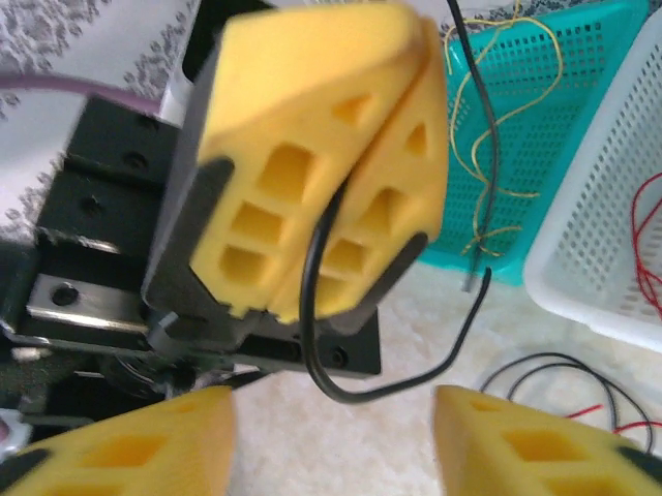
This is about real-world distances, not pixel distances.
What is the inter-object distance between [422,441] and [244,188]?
0.419m

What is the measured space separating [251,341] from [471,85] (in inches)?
24.65

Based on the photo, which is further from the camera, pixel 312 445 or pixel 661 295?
pixel 312 445

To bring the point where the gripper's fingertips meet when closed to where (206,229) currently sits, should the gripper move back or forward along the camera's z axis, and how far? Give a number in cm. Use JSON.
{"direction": "back", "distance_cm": 2.1}

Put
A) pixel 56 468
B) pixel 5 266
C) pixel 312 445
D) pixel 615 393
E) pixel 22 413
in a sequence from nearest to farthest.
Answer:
pixel 56 468, pixel 5 266, pixel 22 413, pixel 615 393, pixel 312 445

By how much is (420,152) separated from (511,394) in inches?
15.07

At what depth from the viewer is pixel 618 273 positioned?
0.375m

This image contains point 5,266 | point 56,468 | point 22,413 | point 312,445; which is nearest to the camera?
point 56,468

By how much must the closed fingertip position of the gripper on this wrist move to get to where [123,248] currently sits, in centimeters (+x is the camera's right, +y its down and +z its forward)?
(-5.4, -3.6, 1.2)

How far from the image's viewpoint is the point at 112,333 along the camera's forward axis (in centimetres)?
10.4

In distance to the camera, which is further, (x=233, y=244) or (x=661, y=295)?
(x=661, y=295)

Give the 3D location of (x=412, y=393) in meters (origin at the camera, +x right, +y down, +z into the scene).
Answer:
(0.090, 0.157, 0.453)

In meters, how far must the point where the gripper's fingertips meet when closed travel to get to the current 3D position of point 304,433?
0.463

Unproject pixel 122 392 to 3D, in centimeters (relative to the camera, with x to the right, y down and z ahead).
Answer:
(-9.8, 6.6, 19.0)

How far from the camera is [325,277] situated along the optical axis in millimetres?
93

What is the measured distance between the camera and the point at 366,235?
82 millimetres

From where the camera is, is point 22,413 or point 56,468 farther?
point 22,413

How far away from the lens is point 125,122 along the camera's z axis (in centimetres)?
11.7

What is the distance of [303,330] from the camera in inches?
3.34

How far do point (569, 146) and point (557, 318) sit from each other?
0.544ft

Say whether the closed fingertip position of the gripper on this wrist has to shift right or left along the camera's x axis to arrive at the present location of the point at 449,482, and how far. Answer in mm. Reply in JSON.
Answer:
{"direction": "right", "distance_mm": 24}

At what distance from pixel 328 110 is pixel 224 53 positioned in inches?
0.94

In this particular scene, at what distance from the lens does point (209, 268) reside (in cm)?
7.9

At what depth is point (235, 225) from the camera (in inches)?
2.93

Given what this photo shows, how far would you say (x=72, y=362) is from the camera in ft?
0.510

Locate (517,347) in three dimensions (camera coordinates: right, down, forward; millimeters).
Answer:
(188, 96, 408)

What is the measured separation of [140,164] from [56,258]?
33 mm
